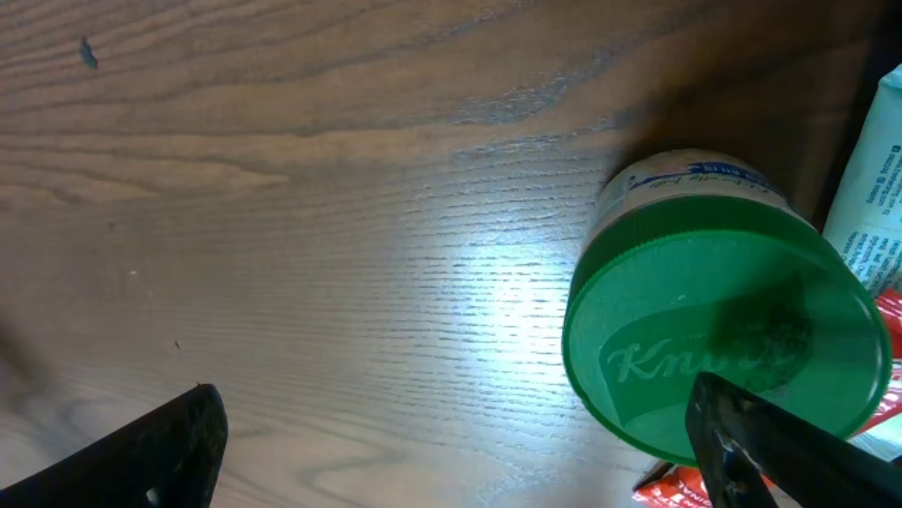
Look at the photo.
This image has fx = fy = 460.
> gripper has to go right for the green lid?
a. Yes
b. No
a
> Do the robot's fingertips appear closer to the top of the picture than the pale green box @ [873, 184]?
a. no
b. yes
a
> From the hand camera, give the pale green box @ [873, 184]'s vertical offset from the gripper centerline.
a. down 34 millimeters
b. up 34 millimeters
b
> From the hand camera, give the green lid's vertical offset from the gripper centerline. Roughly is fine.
Up 11 millimeters
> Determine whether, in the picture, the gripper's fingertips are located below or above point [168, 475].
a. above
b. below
a
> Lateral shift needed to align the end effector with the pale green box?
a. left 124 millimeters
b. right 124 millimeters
b
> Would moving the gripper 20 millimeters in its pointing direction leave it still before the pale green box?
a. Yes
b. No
a
